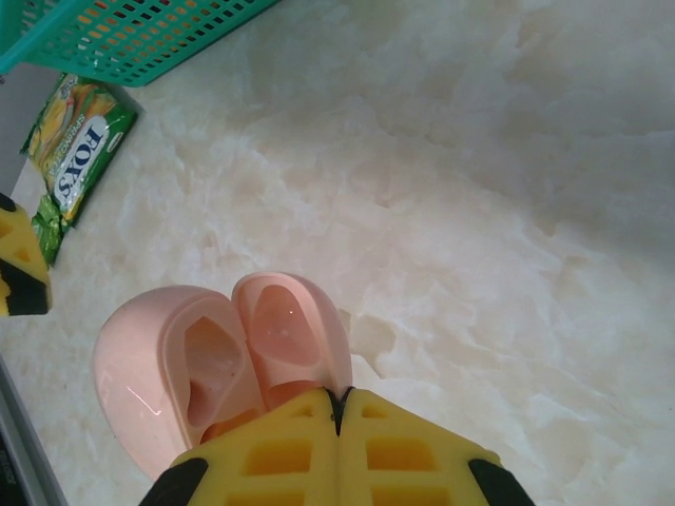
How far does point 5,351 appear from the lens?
1.487 ft

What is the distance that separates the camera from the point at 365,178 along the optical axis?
9.83 inches

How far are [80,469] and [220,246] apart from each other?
0.765 ft

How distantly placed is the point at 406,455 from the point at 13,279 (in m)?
0.135

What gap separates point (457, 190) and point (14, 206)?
0.637ft

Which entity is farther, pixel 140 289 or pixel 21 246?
pixel 140 289

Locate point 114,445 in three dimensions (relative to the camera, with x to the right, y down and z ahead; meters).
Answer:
(-0.179, 0.151, 0.329)

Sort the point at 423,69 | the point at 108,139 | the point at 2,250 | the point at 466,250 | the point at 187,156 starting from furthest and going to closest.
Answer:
the point at 108,139 → the point at 187,156 → the point at 423,69 → the point at 466,250 → the point at 2,250

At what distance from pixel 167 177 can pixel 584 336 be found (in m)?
0.324

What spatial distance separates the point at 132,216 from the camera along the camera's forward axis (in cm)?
37.1

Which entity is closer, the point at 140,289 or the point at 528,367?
the point at 528,367

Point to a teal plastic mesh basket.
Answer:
[137, 43]

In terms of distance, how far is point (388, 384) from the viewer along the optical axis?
22.0 cm

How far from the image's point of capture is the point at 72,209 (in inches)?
15.82

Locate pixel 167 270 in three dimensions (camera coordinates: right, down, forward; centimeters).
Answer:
(-13.7, 1.0, 33.3)

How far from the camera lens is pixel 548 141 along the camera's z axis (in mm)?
199

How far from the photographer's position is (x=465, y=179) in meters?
0.217

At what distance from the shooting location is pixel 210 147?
0.330 m
